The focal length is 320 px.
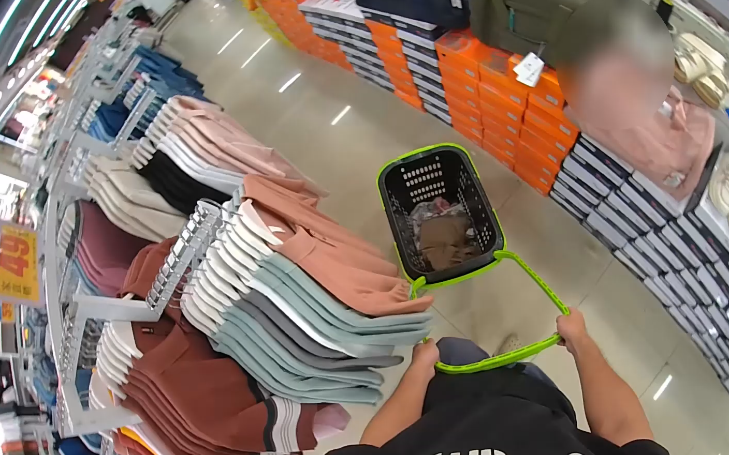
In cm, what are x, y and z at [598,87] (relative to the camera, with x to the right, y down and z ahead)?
(62.6, -43.2, 65.1)

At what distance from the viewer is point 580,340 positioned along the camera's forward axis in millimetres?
477

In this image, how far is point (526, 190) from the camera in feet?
4.706

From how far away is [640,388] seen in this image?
0.926m

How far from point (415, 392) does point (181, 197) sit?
0.784 metres

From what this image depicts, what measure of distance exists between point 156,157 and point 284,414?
0.780 metres

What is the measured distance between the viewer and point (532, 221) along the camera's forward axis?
4.759ft

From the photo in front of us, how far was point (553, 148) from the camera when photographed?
102.0cm

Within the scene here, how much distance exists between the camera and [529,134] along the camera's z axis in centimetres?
109.4

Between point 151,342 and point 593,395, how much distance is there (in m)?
0.733

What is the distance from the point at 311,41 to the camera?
2.172 m

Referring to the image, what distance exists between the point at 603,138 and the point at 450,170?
0.778 metres

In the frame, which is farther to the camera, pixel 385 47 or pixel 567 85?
pixel 385 47

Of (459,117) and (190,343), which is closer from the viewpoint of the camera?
(190,343)

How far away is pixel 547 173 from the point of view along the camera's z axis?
3.976 feet

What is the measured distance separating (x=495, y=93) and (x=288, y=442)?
126.0cm

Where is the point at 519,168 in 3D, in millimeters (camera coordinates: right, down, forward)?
(741, -310, 1403)

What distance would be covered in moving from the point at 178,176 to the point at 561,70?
45.30 inches

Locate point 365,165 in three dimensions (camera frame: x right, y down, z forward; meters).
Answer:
(0.000, -0.383, 1.939)

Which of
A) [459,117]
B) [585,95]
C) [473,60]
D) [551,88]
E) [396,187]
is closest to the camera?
[585,95]

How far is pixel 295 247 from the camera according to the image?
19.84 inches

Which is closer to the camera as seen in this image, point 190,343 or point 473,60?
point 190,343

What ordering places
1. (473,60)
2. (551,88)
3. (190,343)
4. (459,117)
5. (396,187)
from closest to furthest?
(190,343) < (551,88) < (473,60) < (396,187) < (459,117)
